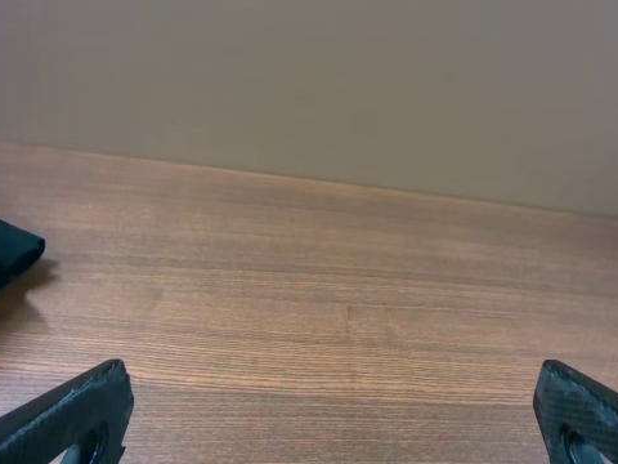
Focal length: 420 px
**Question:** From the camera's viewpoint, is the point at <133, 259> closer in than the point at <419, 245>?
**Answer:** Yes.

**Question:** How much distance separates the camera from the point at <585, 23>?
**Answer:** 49.9cm.

**Question:** What distance separates the point at <28, 414> from the camera?
**Answer:** 7.1cm.

**Question:** Compute the depth of the point at <133, 163> in camera coordinates.
**Answer:** 57.9cm.

**Question:** What's the depth to the point at <489, 351>?
**Answer:** 35.4cm.

